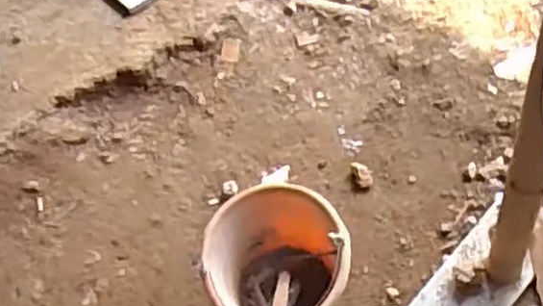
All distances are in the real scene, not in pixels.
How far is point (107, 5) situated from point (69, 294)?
2.430ft

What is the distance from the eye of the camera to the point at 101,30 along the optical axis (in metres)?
1.844

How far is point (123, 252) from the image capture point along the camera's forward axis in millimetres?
1591

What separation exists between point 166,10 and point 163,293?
0.707m

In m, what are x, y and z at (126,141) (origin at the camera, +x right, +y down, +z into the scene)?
(-0.320, -0.023, 1.726)

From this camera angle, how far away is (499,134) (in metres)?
1.580

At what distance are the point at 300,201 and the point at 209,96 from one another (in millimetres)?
474

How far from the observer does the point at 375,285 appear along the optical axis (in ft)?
4.783

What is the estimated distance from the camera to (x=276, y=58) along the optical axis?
1775mm

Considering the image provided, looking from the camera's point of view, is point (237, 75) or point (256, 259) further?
point (237, 75)

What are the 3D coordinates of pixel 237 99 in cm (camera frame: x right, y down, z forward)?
(-7.4, -12.2, 174.8)

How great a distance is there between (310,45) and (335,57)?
7.3 centimetres

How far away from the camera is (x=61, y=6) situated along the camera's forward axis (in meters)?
1.953

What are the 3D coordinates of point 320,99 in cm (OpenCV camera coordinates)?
(11.3, -12.1, 170.7)

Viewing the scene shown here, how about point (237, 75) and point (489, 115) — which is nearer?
point (489, 115)

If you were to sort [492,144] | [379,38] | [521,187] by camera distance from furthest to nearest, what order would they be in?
1. [379,38]
2. [492,144]
3. [521,187]

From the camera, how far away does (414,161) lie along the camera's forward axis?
62.66 inches

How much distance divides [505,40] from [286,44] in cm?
51.6

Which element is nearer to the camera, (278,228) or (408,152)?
(278,228)

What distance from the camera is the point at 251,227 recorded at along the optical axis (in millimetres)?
1425

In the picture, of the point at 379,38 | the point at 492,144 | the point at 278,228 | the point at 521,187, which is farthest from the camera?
the point at 379,38

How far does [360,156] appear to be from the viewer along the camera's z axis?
160.7cm

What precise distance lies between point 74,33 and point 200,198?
551 millimetres
